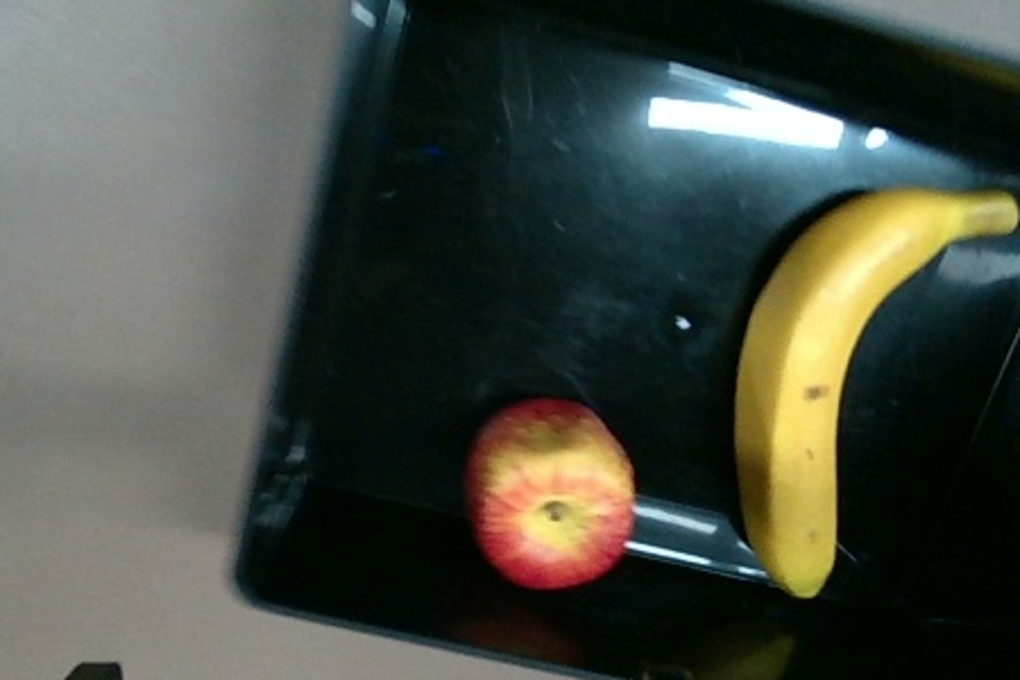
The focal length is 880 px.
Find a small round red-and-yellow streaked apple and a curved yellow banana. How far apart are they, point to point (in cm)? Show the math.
Small round red-and-yellow streaked apple: at (549, 472), depth: about 33.8 cm
Curved yellow banana: at (871, 241), depth: about 34.6 cm
Offset across the image: about 15.7 cm
Depth offset = 34.6 - 33.8 = 0.8 cm
Distance = sqrt(offset across the image^2 + depth offset^2) = sqrt(15.7^2 + 0.8^2) = 15.7 cm
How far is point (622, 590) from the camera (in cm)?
38.9
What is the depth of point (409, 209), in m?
0.37
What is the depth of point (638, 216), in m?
0.38
